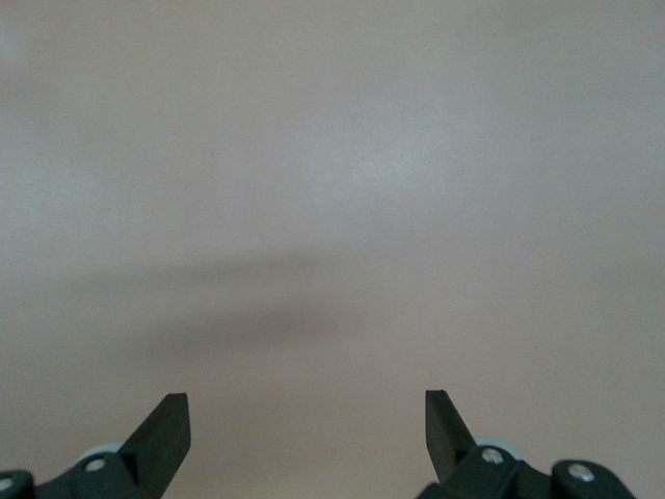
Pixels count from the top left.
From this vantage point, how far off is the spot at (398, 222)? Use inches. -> Roughly 24.0 inches
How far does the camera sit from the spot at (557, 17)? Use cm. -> Roughly 57.9 centimeters
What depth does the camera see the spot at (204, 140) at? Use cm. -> Roughly 59.5 centimeters
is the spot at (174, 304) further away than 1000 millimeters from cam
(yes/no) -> No
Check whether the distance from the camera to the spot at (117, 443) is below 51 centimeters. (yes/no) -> No
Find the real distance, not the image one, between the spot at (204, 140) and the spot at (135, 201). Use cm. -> Roughly 13.9 centimeters
